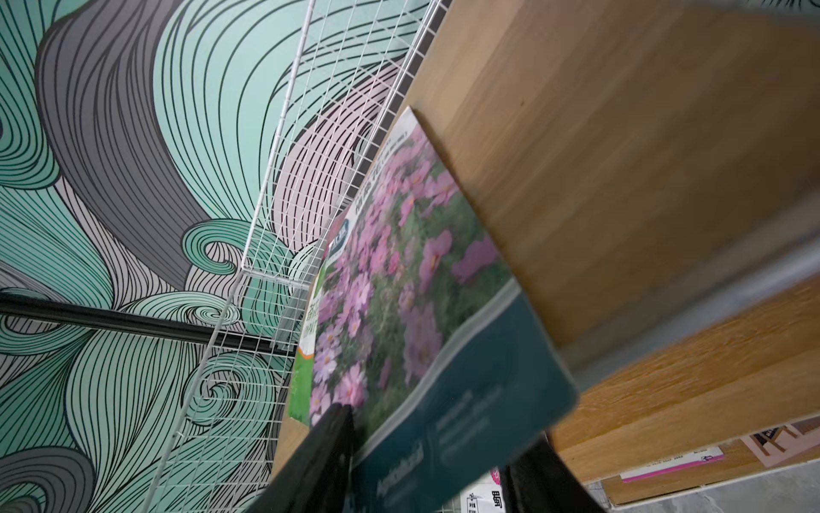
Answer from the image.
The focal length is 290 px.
To point directly at the top board near [621, 155], which way does the arm need to shift in the wrist camera view, upward or downward? -> up
Give the distance from the end effector fingertips to the bag near [399, 288]. -> ~4.1cm
Is the target, the top board near [621, 155], left or right of where the fingers are? -> right
